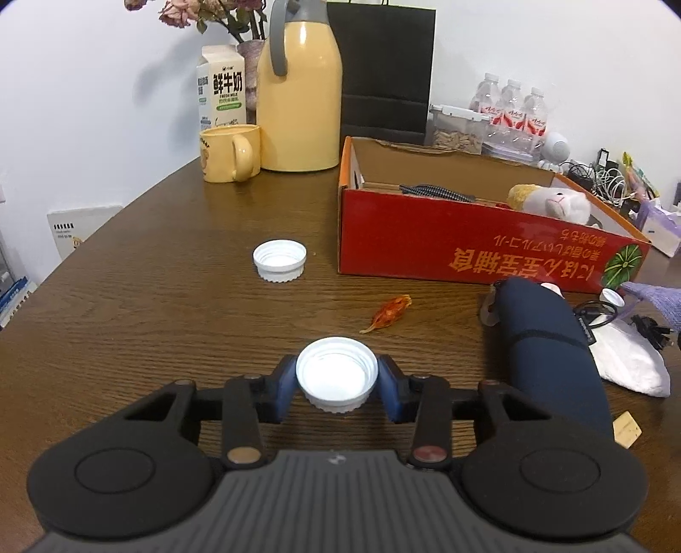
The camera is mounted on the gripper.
- depth of the white cap seen at (x=337, y=374): 0.149 metres.
- the point at (x=352, y=354) distance from lens: 0.156 metres.
- 3D distance between the point at (x=522, y=437) and the point at (x=350, y=318): 0.159 metres.
- camera range to the point at (x=369, y=180): 0.425 metres.
- further back: the point at (x=350, y=318) or the point at (x=435, y=101): The point at (x=435, y=101).
